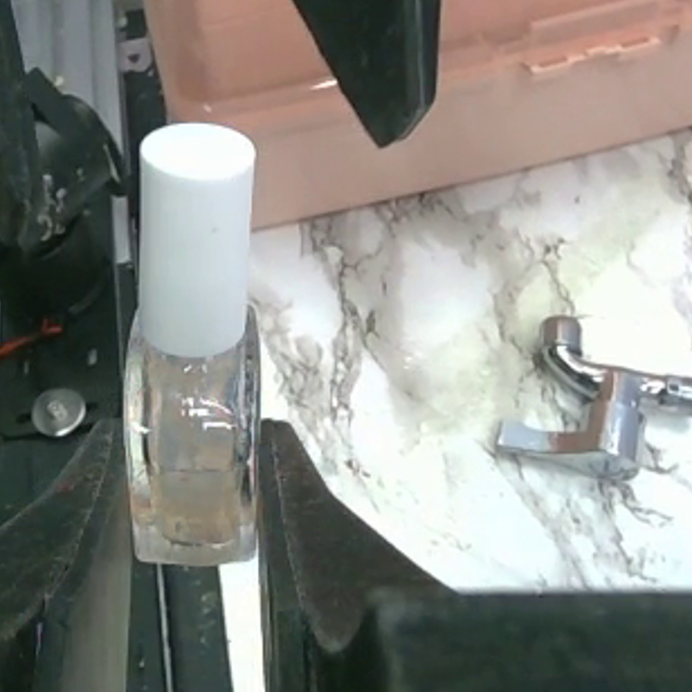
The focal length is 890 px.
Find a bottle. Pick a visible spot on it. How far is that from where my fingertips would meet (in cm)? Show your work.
Where the fingertips would meet: at (203, 440), depth ≈ 14.9 cm
Bottle: at (192, 369), depth ≈ 12.9 cm
Forward = object depth − fingertip depth = 12.9 − 14.9 = -2.0 cm
Right of the fingertips ≈ -0.1 cm
Down from the fingertips ≈ -1.3 cm
Distance = √(forward² + right² + down²) = √((-2.0)² + (-0.1)² + (-1.3)²) = 2.4 cm
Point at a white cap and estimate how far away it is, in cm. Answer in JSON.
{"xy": [196, 167], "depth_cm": 11.4}
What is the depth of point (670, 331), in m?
0.471
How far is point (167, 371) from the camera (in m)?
0.129
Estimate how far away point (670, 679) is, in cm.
3.2
